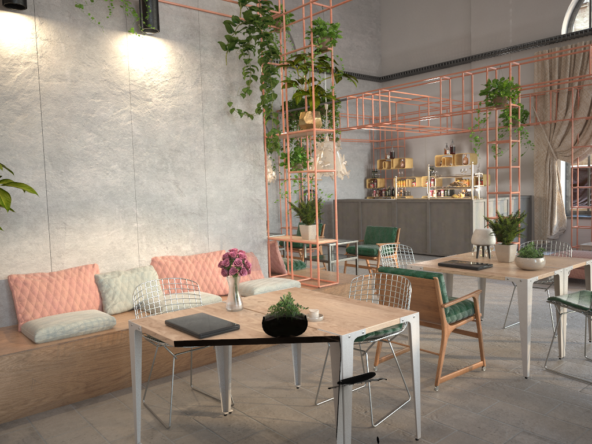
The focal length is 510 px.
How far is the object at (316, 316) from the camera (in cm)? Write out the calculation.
Edges: (306, 316), (323, 316)
Physical size ~ 10.4 cm
Apparent size = 323 - 306 = 17 px
Distance from the camera = focal length * physical size / apparent size = 510 * 10.4 / 17 = 312.0 cm
